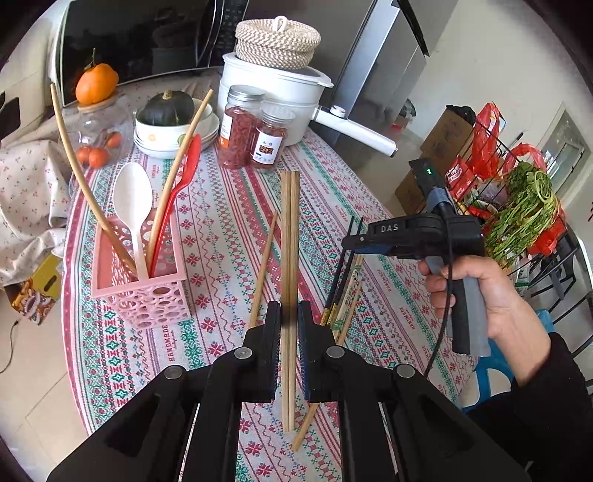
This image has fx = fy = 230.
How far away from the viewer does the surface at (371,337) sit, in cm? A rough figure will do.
It's roughly 27 cm from the lens.

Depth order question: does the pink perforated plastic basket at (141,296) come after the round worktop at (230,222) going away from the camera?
no

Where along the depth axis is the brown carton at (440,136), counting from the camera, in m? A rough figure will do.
Maybe 0.82 m.

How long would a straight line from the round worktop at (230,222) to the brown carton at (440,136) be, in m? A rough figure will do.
The distance is about 1.09 m.

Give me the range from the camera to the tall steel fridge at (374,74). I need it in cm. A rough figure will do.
Close to 47 cm.

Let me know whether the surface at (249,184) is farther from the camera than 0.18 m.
yes

